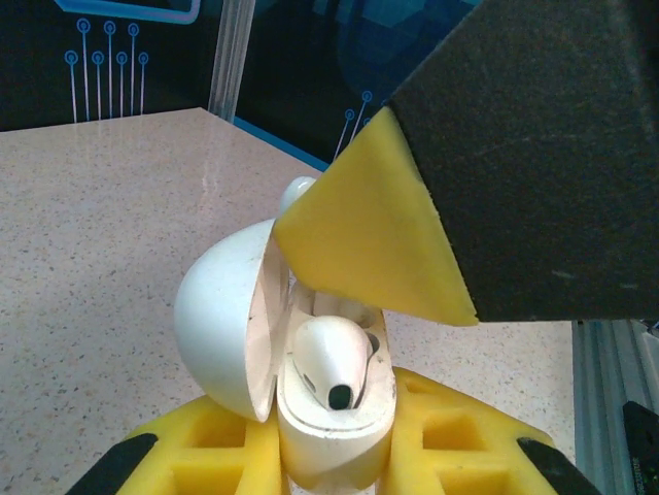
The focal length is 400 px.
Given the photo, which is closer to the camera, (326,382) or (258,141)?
(326,382)

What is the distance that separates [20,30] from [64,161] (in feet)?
0.498

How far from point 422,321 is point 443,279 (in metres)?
0.387

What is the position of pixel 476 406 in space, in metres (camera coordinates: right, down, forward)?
(0.025, 0.027, 0.069)

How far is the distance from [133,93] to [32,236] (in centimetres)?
34.5

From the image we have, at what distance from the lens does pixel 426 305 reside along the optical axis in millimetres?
63

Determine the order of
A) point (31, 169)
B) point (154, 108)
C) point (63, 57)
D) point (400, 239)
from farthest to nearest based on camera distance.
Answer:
point (154, 108) → point (63, 57) → point (31, 169) → point (400, 239)

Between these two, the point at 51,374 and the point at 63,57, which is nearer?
the point at 51,374

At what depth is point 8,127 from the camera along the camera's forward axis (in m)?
0.493

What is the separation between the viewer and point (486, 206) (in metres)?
0.054

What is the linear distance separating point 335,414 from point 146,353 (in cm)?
28.2

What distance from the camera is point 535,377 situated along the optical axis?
0.410 m

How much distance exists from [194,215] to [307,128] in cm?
34.0

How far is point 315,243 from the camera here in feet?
0.237

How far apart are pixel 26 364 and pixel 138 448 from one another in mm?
277

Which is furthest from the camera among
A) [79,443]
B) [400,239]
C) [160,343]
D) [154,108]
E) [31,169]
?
[154,108]

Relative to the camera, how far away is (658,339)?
548 millimetres

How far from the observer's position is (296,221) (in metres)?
0.073

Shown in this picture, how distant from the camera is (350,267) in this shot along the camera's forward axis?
0.228ft

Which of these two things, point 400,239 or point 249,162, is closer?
point 400,239

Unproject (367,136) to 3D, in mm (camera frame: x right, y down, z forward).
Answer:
(5, -15, 56)

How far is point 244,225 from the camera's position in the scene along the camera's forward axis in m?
0.478

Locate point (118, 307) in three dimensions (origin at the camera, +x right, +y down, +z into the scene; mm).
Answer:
(-172, 50, 326)
